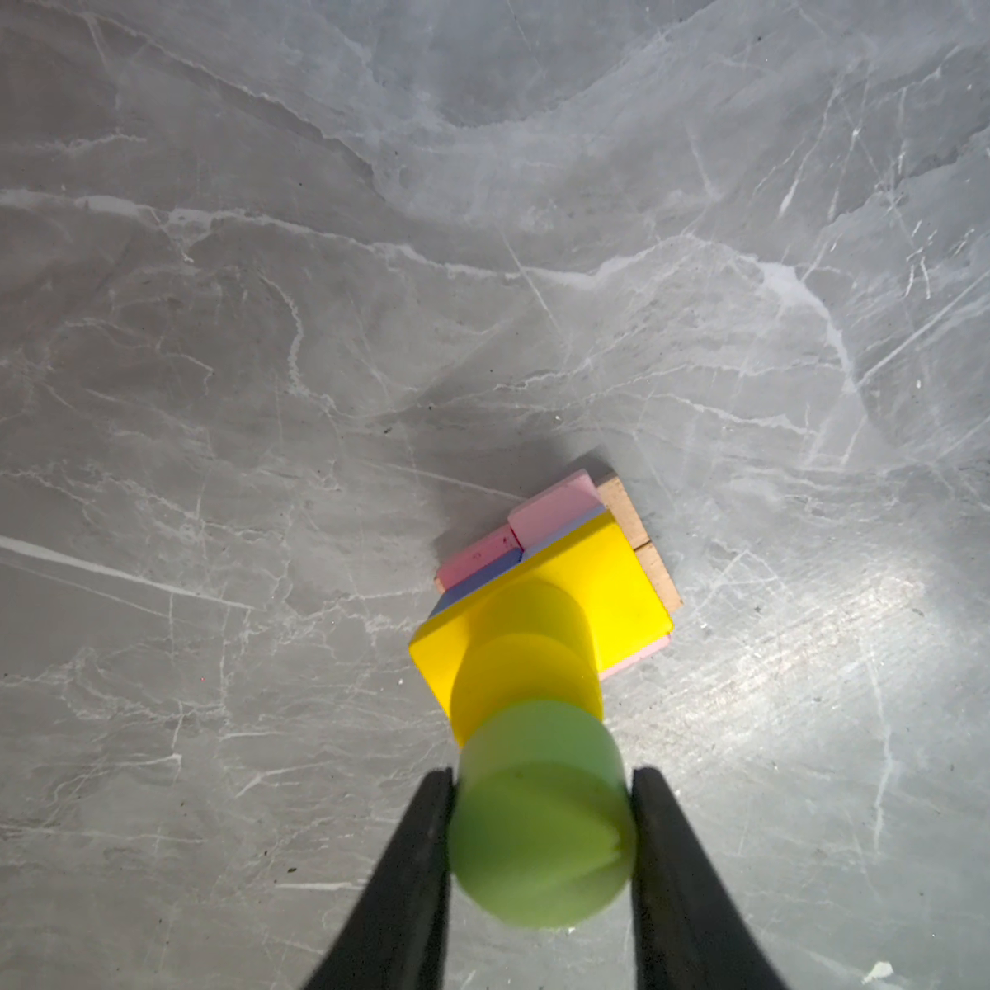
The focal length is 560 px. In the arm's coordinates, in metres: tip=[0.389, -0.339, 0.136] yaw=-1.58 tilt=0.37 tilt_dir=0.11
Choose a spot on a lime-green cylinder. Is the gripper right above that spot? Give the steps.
Lime-green cylinder: pixel (543, 841)
Spot straight below the gripper: (537, 806)
Offset right in the image ≈ 0.001 m
Offset up in the image ≈ 0.003 m
Image right, in the arm's axes = (cos(yaw), sin(yaw)) = (cos(-1.58), sin(-1.58)) = (-0.009, -1.000)
Image up, in the arm's axes = (-sin(yaw), cos(yaw)) = (1.000, -0.009)
Move = offset right × image right + offset up × image up = 0.001 × (-0.009, -1.000) + 0.003 × (1.000, -0.009) = (0.003, -0.001) m
New position = tip + move = (0.389, -0.339) + (0.003, -0.001) = (0.392, -0.340) m
Distance to move = √(0.003² + (-0.001)²) = 0.003 m
Lined up (within 0.02 m)? 0.003 < 0.02, so yes
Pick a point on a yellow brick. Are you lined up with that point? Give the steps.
Yellow brick: pixel (624, 582)
Spot straight below the gripper: (537, 806)
Offset right in the image ≈ 0.019 m
Offset up in the image ≈ 0.025 m
Image right, in the arm's axes = (cos(yaw), sin(yaw)) = (cos(-1.58), sin(-1.58)) = (-0.009, -1.000)
Image up, in the arm's axes = (-sin(yaw), cos(yaw)) = (1.000, -0.009)
Move = offset right × image right + offset up × image up = 0.019 × (-0.009, -1.000) + 0.025 × (1.000, -0.009) = (0.025, -0.019) m
New position = tip + move = (0.389, -0.339) + (0.025, -0.019) = (0.414, -0.358) m
Distance to move = √(0.025² + (-0.019)²) = 0.031 m
Lined up (within 0.02 m)? 0.031 ≥ 0.02, so no
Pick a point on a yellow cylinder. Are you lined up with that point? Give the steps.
Yellow cylinder: pixel (529, 652)
Spot straight below the gripper: (537, 806)
Offset right in the image ≈ -0.002 m
Offset up in the image ≈ 0.020 m
Image right, in the arm's axes = (cos(yaw), sin(yaw)) = (cos(-1.58), sin(-1.58)) = (-0.009, -1.000)
Image up, in the arm's axes = (-sin(yaw), cos(yaw)) = (1.000, -0.009)
Move = offset right × image right + offset up × image up = -0.002 × (-0.009, -1.000) + 0.020 × (1.000, -0.009) = (0.020, 0.002) m
New position = tip + move = (0.389, -0.339) + (0.020, 0.002) = (0.409, -0.337) m
Distance to move = √(0.020² + 0.002²) = 0.02010 m
Lined up (within 0.02 m)? 0.02010 ≥ 0.02, so no
